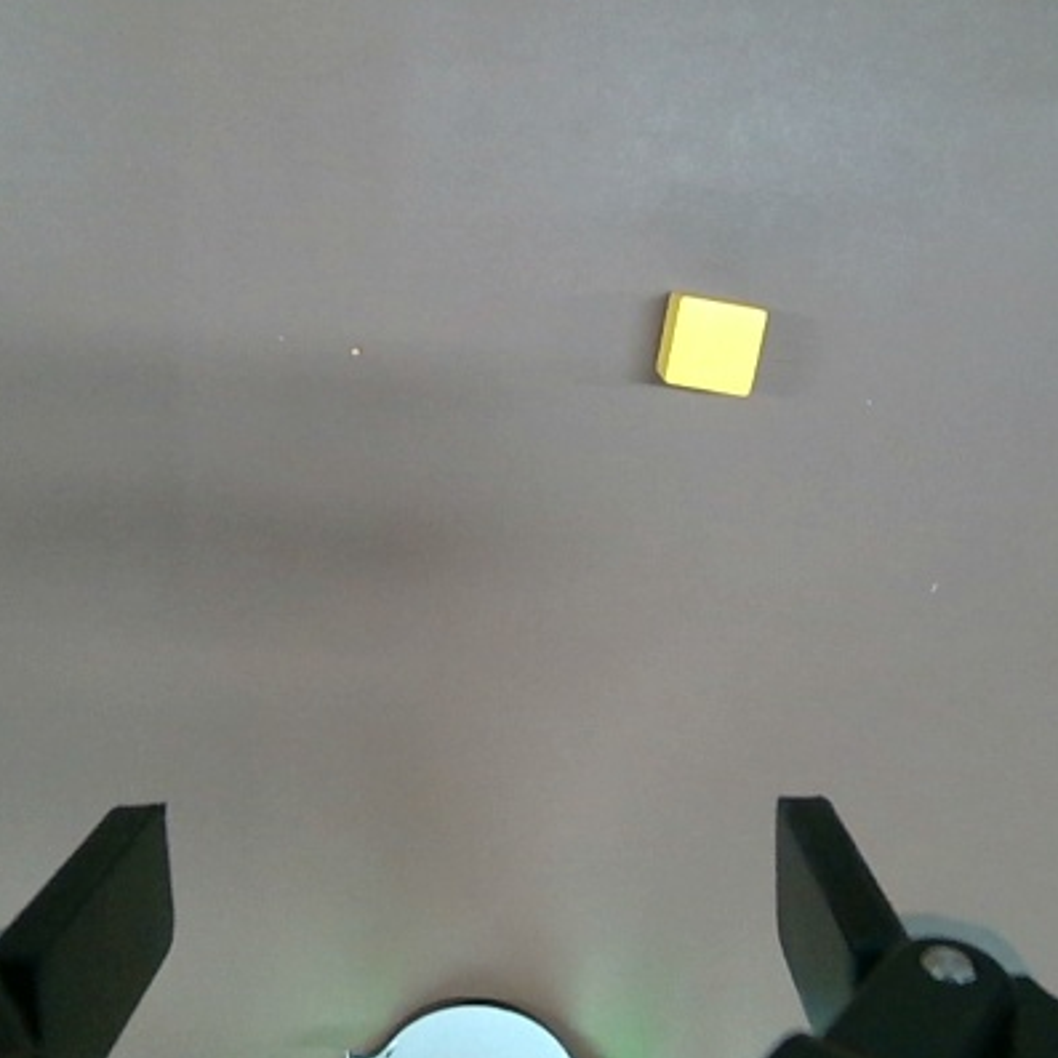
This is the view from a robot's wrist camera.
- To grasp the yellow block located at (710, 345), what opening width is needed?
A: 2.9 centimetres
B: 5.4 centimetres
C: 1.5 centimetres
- B
